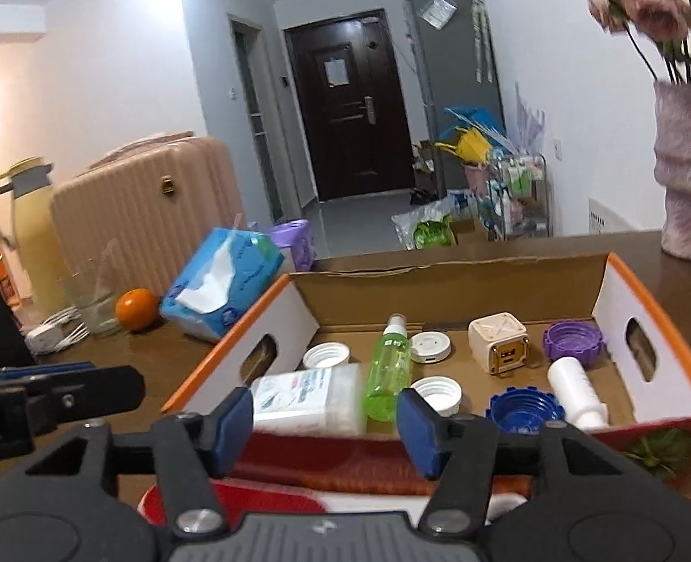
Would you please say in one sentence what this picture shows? The picture shows a gripper in front of an open box of assorted small items on a table inside a home.
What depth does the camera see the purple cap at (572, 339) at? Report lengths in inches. 12.4 inches
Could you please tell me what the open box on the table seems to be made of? It seems to be made of cardboard.
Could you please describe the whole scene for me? An open box holding bottles, caps and other small items sits on a table in a home, with a robot gripper in the foreground. Around it are a pack of tissues, an orange fruit, a pink suitcase and a vase of flowers. A dark door and a rack of household items can be seen in the background.
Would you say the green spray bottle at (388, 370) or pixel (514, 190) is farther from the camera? Pixel (514, 190)
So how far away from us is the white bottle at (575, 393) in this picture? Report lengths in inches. 9.9 inches
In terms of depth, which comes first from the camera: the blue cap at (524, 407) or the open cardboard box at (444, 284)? The blue cap
